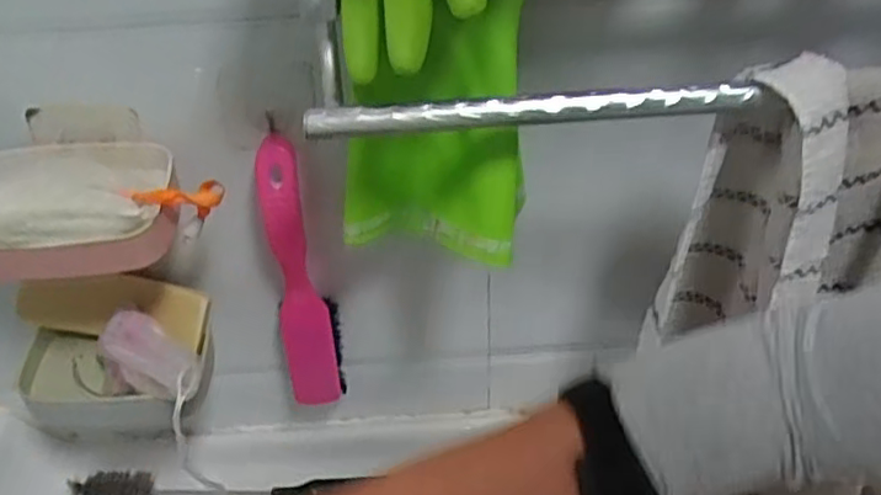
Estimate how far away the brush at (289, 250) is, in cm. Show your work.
Edges: (273, 131), (320, 404)
True size across the view ≈ 20.5 cm
Size in pixels = sqrt((320 - 273)^2 + (404 - 131)^2) = 277 px
Focal length ≈ 760 px
Depth = focal length * true size / size in pixels = 760 * 20.5 / 277 = 56.2 cm
